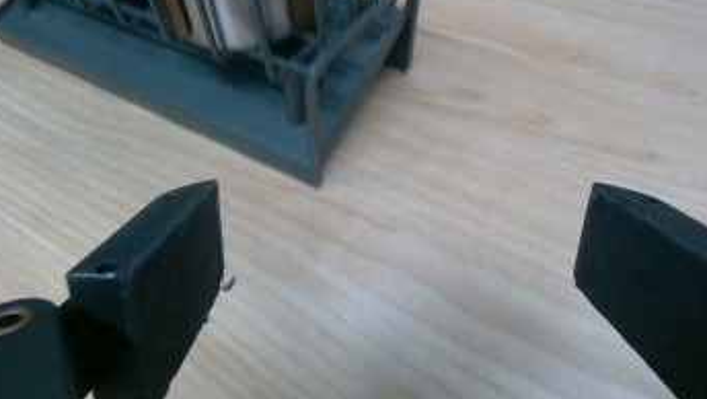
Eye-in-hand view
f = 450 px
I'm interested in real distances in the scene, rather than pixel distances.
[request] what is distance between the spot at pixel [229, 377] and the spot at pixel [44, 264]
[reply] Estimated: 3.5 inches.
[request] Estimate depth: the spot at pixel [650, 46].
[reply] That's 10.0 inches.
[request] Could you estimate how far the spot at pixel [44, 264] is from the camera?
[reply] Around 6.8 inches.
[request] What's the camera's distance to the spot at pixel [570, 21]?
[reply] Close to 10.7 inches.
